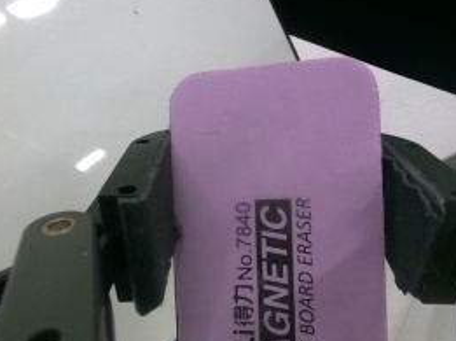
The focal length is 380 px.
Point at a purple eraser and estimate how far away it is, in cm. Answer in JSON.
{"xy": [280, 261], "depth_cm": 9.9}
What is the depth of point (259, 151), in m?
0.10
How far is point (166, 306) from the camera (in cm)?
17.5
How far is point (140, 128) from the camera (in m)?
0.18
